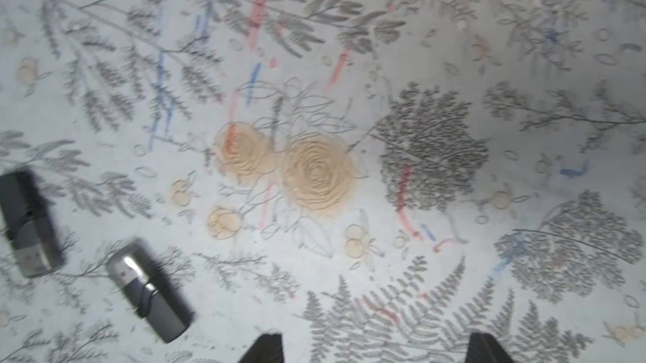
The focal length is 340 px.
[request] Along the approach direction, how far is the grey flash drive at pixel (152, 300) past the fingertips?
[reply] 7.1 cm
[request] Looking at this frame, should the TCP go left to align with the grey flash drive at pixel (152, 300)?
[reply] yes
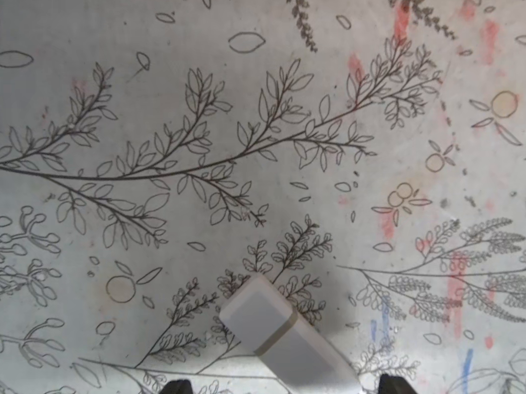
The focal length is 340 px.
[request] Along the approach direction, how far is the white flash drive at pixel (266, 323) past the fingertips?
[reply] 1.4 cm
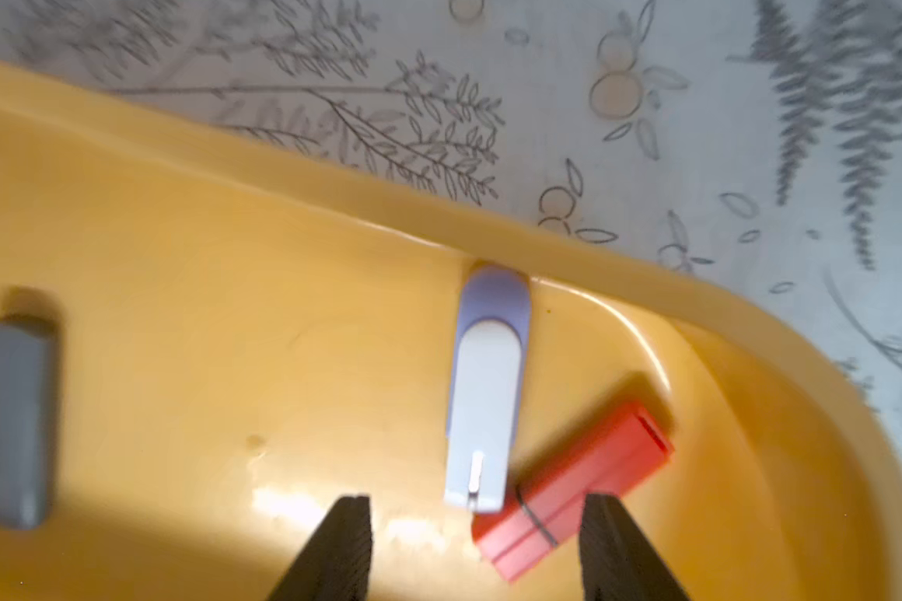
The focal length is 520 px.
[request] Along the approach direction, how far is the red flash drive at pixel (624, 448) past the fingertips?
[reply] 3.4 cm
